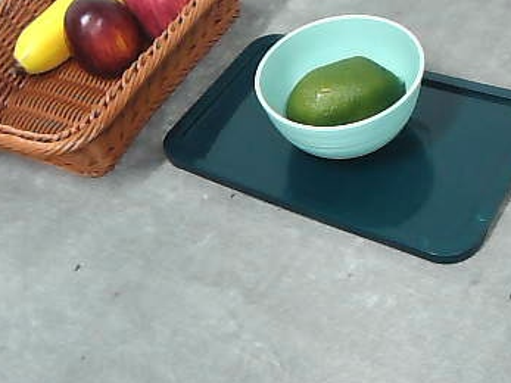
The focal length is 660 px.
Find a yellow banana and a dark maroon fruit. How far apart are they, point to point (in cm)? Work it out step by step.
Yellow banana: at (44, 41), depth ≈ 56.5 cm
Dark maroon fruit: at (105, 30), depth ≈ 53.9 cm
Offset across the image ≈ 6.0 cm
Depth offset = 56.5 − 53.9 = 2.6 cm
Total distance = √(offset across the image² + depth offset²) = √(6.0² + 2.6²) = 6.5 cm
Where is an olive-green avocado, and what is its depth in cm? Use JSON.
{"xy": [345, 93], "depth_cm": 46.6}
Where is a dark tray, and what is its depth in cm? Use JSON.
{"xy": [463, 183], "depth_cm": 46.4}
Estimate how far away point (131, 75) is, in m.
0.493
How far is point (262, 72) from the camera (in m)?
0.474
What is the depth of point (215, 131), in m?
0.533
